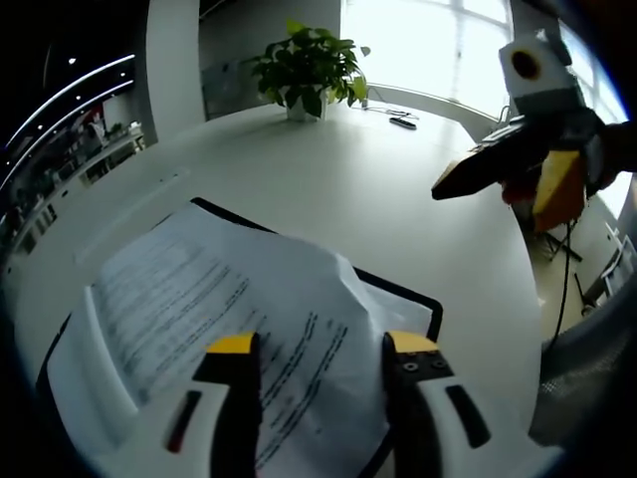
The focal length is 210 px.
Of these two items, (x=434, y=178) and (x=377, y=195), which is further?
(x=434, y=178)

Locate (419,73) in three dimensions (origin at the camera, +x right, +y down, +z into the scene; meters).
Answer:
(0.952, -1.602, 1.382)

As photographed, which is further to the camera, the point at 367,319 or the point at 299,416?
the point at 367,319

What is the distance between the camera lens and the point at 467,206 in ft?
0.821

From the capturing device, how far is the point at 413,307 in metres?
0.138

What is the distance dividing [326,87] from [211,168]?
16.09 inches

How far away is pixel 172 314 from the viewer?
12.3 cm

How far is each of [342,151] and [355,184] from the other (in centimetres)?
13.7

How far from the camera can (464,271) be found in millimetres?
166

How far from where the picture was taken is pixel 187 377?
0.296 feet

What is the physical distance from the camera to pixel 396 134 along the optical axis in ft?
1.682

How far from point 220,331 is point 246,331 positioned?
1.9 cm

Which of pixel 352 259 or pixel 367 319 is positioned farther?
pixel 352 259

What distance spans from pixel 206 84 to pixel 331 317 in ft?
12.021

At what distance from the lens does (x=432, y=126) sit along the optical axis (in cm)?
72.3

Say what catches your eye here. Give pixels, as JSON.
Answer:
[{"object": "potted plant", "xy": [310, 75]}]

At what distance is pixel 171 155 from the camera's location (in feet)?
1.447

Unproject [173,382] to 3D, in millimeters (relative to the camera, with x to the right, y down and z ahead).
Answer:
(-94, 92, 85)
